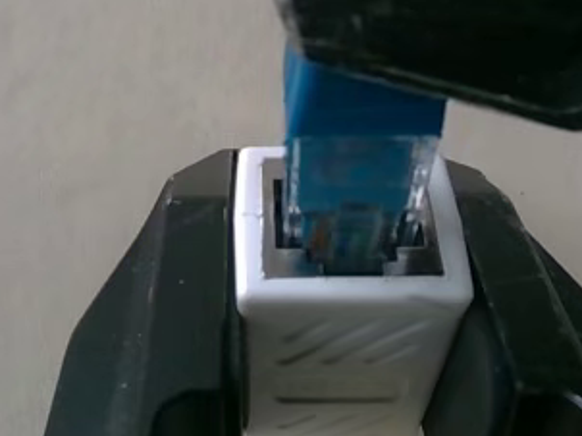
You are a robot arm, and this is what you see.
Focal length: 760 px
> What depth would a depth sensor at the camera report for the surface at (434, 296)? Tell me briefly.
The camera is 2.7 inches from the surface at (434, 296).
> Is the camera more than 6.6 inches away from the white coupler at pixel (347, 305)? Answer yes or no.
No.
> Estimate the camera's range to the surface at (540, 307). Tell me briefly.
Maybe 2.7 inches.
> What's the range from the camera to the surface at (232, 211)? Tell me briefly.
That's 3.1 inches.
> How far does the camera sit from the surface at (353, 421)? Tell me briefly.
The camera is 3.3 inches from the surface at (353, 421).
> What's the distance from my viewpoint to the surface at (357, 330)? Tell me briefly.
The camera is 2.8 inches from the surface at (357, 330).
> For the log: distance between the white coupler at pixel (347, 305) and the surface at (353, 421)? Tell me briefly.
About 0.8 inches.
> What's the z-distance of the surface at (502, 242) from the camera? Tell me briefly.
Around 3.0 inches.
